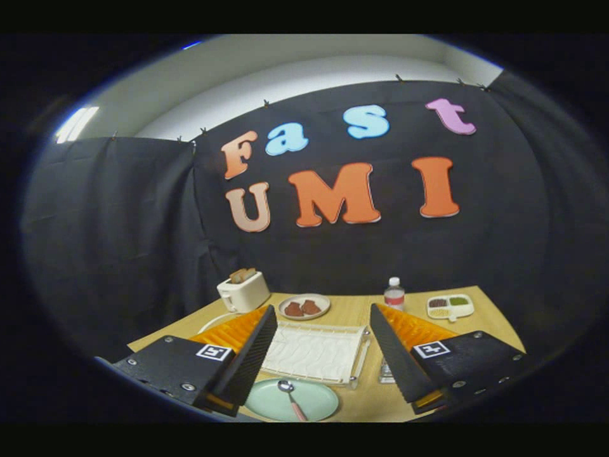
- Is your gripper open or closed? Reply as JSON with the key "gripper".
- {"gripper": "open"}
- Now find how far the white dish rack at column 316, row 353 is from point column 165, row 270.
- roughly 98.5cm
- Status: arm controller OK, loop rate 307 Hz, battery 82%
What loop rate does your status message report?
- 307 Hz
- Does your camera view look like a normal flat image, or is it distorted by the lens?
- Distorted, with a wide fisheye look
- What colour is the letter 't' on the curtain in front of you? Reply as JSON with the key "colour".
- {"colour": "purple"}
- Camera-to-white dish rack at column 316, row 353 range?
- roughly 41.5cm
